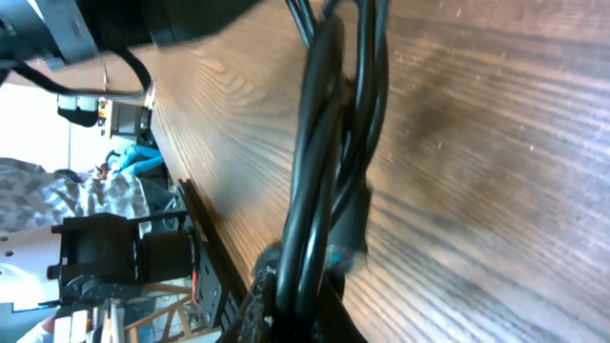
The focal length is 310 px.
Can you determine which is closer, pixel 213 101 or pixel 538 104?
pixel 538 104

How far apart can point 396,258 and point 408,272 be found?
1.1cm

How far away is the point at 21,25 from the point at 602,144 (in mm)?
228

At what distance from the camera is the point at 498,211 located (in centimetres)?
14.3

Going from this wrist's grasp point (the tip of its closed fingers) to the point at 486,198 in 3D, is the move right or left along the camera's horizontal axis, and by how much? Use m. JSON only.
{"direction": "right", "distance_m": 0.089}

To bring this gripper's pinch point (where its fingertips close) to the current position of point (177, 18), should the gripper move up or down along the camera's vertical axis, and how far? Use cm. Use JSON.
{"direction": "up", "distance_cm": 9.0}

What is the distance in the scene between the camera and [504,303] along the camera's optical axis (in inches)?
5.51

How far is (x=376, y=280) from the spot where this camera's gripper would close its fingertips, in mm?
122

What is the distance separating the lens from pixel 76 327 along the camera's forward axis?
5.041 ft

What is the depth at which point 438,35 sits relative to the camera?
0.17m

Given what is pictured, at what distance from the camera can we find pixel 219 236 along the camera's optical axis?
412mm

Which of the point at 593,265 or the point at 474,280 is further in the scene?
the point at 474,280

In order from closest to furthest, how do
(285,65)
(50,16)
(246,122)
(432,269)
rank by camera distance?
(50,16), (432,269), (285,65), (246,122)

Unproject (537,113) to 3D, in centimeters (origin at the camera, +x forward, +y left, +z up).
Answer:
(13.2, -10.2, 2.4)

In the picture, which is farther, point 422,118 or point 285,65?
point 285,65

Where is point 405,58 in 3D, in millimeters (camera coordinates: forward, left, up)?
(188, -63, 68)

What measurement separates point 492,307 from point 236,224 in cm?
28.3

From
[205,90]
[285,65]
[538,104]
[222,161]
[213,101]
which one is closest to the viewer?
[538,104]

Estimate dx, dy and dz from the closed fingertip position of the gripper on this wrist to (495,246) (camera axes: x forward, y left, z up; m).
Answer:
(0.049, -0.091, -0.001)

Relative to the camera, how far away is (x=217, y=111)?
438 millimetres

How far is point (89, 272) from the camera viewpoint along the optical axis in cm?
30.8

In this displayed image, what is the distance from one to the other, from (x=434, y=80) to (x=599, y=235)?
3.99 inches

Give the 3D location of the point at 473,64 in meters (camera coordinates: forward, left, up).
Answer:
(0.155, -0.086, 0.053)

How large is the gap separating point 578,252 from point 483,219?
0.04m

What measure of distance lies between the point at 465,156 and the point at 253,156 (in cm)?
23.4

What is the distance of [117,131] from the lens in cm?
348.8

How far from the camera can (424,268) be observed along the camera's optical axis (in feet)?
0.57
